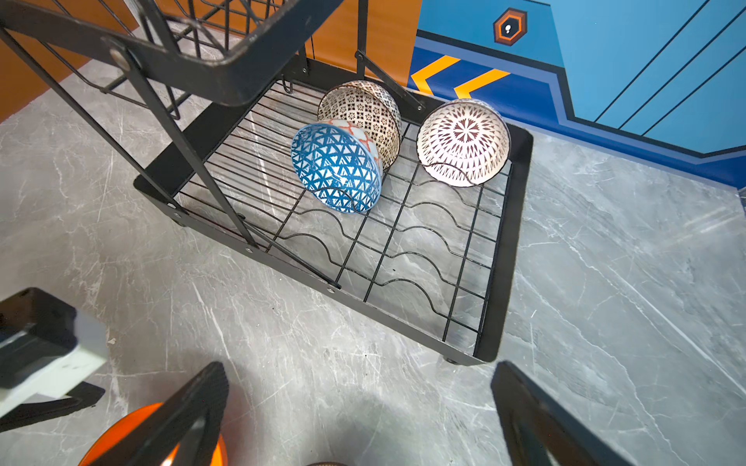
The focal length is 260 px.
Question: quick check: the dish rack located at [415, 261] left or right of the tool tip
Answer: right

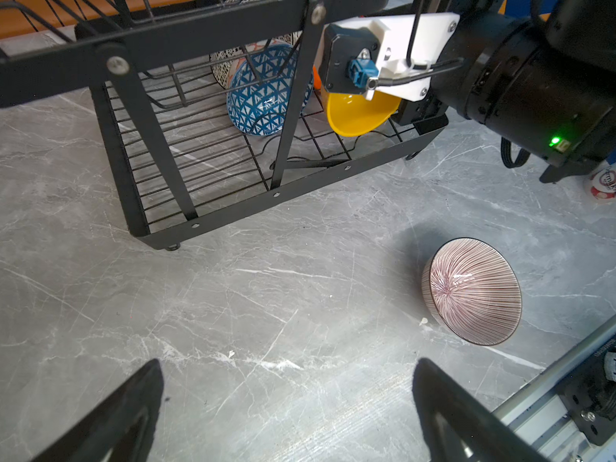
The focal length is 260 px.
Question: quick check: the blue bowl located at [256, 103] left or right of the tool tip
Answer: left

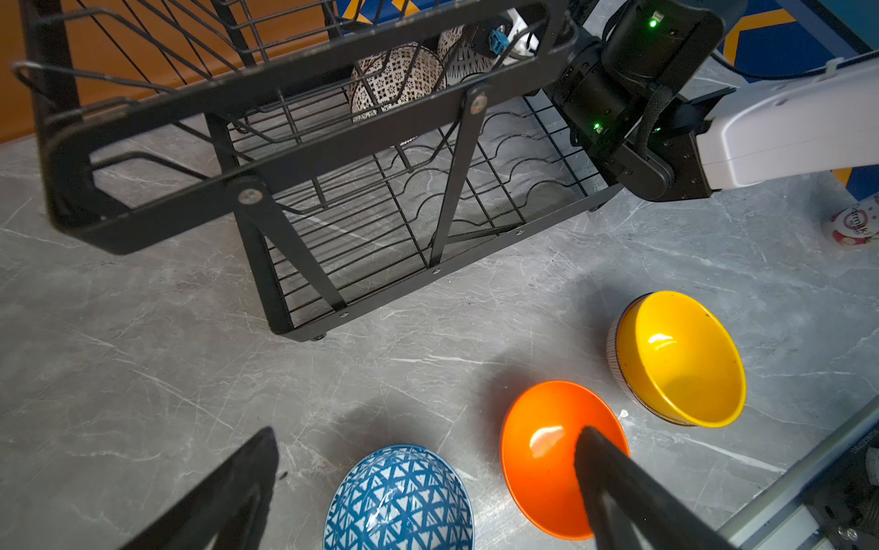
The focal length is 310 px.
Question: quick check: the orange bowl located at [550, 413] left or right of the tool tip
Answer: right

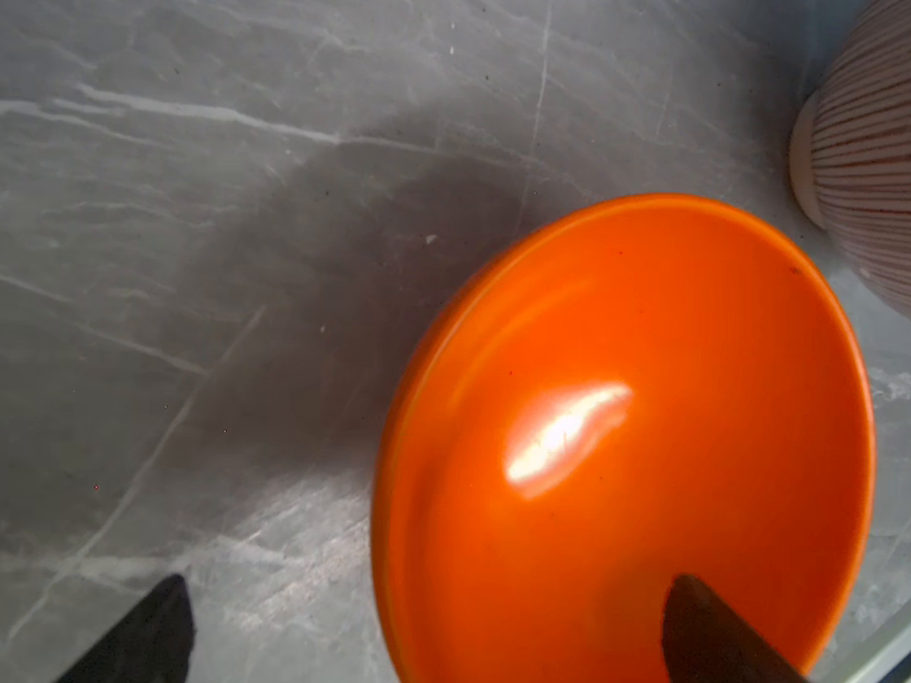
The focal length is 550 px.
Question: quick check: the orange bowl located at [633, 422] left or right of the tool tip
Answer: right

